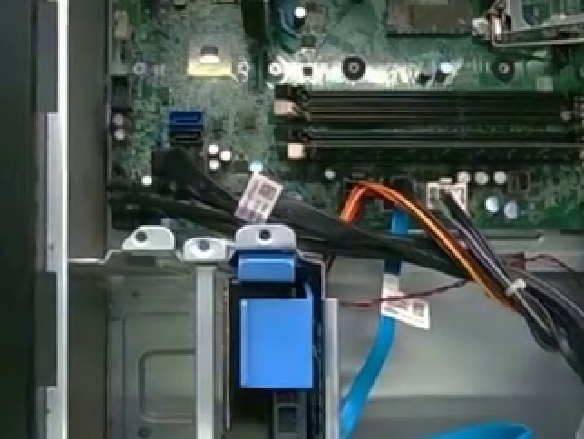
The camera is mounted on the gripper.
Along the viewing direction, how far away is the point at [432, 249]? 30.4 cm
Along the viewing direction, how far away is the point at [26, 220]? 19.3 cm
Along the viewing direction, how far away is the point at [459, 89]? 35.6 cm
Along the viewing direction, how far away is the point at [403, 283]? 31.0 cm
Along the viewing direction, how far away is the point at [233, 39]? 36.1 cm
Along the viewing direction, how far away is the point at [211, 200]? 29.5 cm
